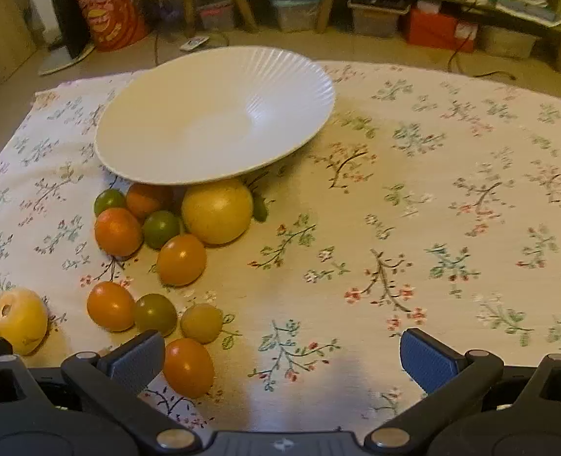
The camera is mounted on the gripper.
(1) Depth of the orange fruit @ (188, 366) from the viewer?
Solution: The depth is 7.4 in.
(2) For my depth test, please say which of the point at (351, 195) and the white ribbed plate @ (215, 116) is the farther object.
Solution: the white ribbed plate @ (215, 116)
(3) If I drew a straight line from the point at (194, 213) to the orange fruit @ (188, 366), how long would it be?
Solution: Close to 4.0 in.
(4) i need the depth for the point at (361, 45)
Solution: It's 39.4 in away.
(5) Measure how far the point at (40, 148) and the white ribbed plate @ (215, 116) are from each other.
Solution: approx 8.4 in
(6) Please compute the straight-line distance between the point at (361, 45) and the point at (9, 259).
Solution: It's about 41.9 in.
